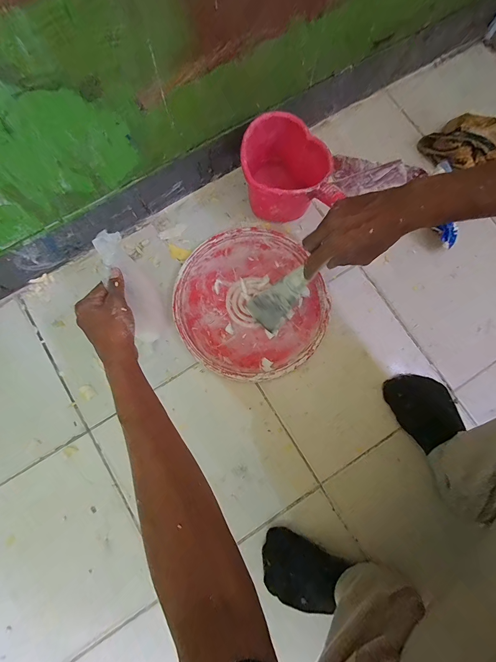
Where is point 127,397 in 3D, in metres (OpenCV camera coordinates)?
(-0.131, 0.073, 0.313)

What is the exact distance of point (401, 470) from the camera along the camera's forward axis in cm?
50.1

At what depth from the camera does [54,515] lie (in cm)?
48.8

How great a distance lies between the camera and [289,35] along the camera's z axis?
41.8cm

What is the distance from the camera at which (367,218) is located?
0.345 metres

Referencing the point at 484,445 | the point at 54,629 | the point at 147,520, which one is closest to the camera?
the point at 147,520

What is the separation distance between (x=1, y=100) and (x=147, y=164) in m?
0.192

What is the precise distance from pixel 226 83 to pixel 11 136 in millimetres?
301

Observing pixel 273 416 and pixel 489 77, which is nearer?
pixel 273 416

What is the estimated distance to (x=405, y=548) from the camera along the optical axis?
0.466 m

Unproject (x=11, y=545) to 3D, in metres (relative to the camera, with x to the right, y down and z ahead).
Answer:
(-0.394, 0.357, 0.479)

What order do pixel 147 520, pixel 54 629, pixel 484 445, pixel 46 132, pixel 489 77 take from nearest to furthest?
pixel 147 520 < pixel 46 132 < pixel 484 445 < pixel 54 629 < pixel 489 77

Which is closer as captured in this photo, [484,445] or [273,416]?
[484,445]

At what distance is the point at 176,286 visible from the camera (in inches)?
21.41

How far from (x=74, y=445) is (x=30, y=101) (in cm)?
50.2

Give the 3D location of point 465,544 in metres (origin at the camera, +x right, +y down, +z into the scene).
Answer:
(0.335, 0.329, 0.442)

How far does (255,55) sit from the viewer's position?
0.421 metres

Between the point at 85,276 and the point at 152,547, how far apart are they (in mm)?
489

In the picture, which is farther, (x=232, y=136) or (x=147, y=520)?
(x=232, y=136)

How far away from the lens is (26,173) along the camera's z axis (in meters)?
0.381

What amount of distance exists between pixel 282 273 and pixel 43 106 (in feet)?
1.346

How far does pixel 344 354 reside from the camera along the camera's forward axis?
21.55 inches

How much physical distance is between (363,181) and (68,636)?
3.172ft
